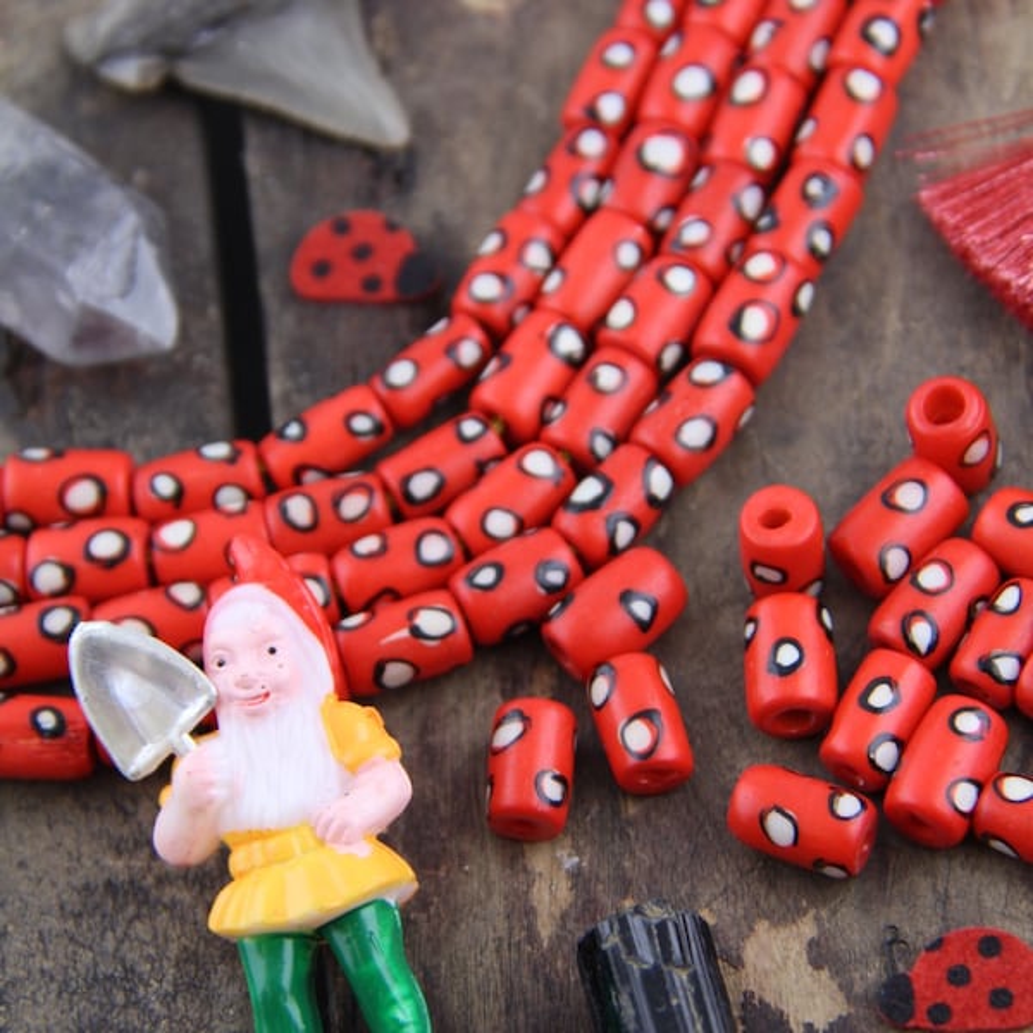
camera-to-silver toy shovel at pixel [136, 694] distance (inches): 8
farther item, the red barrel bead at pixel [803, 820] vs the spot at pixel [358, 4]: spot at pixel [358, 4]
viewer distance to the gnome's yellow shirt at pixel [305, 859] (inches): 8
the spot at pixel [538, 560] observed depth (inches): 9
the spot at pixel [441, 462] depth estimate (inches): 9
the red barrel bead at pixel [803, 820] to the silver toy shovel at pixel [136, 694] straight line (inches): 2
